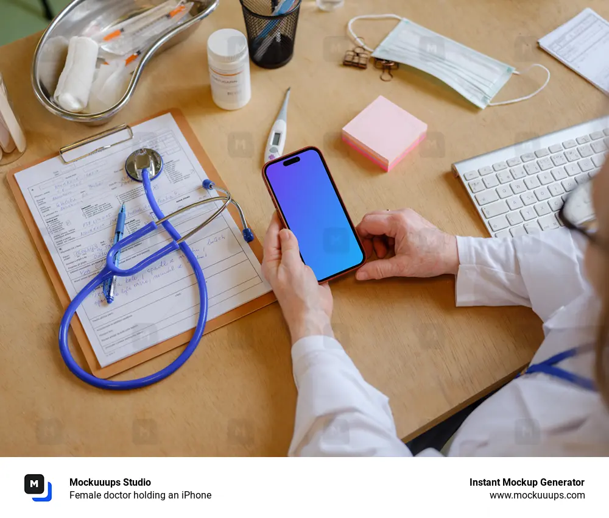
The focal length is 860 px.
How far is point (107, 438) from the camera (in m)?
1.000
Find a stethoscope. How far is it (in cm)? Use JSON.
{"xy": [147, 173], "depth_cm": 113.6}
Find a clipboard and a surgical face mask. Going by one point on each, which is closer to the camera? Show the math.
Clipboard: pixel (63, 289), depth ≈ 107.3 cm
Surgical face mask: pixel (444, 60), depth ≈ 124.8 cm
Compare the depths: 107.3 < 124.8
Answer: clipboard
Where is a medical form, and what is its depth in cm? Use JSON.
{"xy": [167, 280], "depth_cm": 107.9}
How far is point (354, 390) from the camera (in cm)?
99.8
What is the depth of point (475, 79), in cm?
123.3
